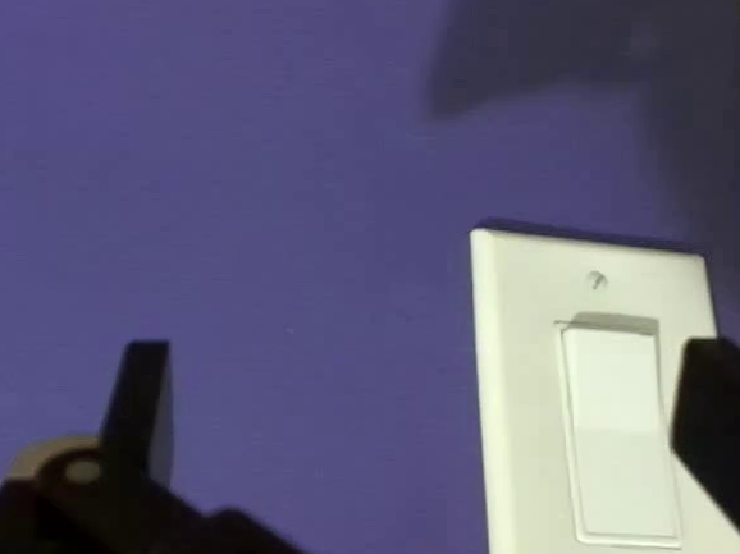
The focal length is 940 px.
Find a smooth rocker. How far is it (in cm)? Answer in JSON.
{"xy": [619, 429], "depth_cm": 27.5}
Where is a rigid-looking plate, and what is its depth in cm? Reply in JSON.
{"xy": [522, 443], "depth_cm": 26.7}
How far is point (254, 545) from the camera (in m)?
0.093
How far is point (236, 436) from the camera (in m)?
0.259
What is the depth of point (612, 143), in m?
0.314
